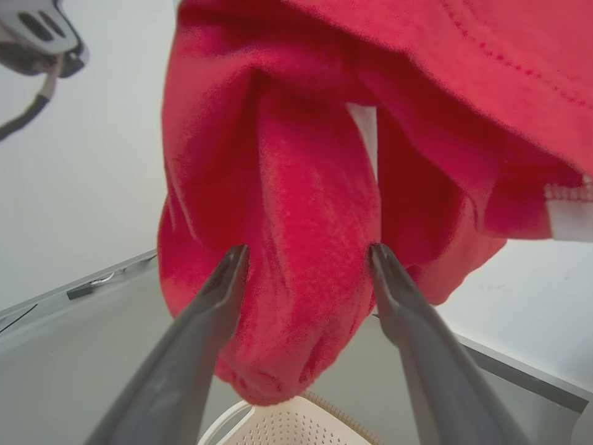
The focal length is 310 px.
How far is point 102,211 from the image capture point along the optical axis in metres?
0.749

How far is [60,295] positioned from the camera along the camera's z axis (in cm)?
71.3

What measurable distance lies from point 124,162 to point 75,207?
0.490ft

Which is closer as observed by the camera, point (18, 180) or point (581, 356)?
point (581, 356)

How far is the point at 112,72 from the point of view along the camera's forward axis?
69.1 centimetres

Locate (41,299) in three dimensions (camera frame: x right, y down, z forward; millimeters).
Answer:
(-574, 173, 684)

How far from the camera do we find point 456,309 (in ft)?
1.993

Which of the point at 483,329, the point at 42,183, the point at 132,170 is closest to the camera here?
the point at 483,329

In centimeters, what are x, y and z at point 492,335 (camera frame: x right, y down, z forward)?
(40.7, 23.4, 56.9)

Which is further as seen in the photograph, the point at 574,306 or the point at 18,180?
the point at 18,180

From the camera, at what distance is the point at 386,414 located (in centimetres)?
55.4

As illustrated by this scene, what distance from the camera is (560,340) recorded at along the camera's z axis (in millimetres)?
481

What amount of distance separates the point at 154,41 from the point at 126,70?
93 millimetres

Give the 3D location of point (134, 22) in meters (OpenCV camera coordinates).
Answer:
(-0.353, -0.436, 0.692)

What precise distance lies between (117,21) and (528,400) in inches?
45.77

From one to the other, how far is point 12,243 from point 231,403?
55.2 centimetres

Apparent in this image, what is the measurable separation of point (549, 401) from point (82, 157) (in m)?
1.109

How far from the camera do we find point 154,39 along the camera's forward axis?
0.727m

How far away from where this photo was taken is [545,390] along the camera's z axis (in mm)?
512

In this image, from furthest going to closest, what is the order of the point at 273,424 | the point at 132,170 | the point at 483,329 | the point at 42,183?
the point at 132,170 → the point at 42,183 → the point at 483,329 → the point at 273,424

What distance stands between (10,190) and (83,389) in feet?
1.348

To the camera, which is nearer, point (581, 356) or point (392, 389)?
point (581, 356)

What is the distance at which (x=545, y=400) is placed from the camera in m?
0.514
